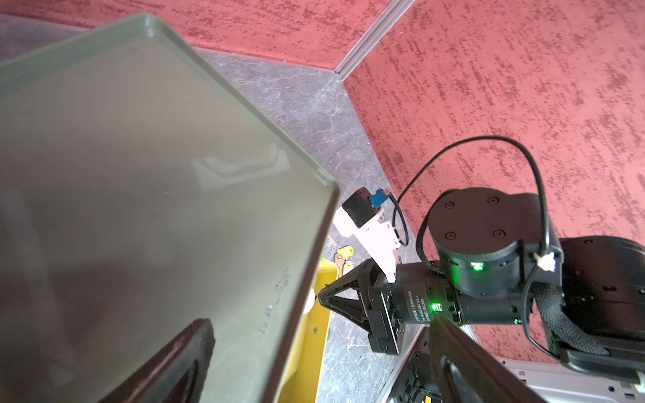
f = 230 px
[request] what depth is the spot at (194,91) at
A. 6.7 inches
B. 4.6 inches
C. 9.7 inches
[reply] A. 6.7 inches
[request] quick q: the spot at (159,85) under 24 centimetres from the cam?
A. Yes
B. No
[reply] A. Yes
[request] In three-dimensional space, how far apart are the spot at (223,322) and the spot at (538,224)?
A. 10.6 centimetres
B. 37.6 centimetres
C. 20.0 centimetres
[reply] C. 20.0 centimetres
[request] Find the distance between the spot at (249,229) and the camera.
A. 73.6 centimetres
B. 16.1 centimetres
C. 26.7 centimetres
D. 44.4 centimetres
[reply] B. 16.1 centimetres
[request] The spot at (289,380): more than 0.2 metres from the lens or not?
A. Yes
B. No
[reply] A. Yes
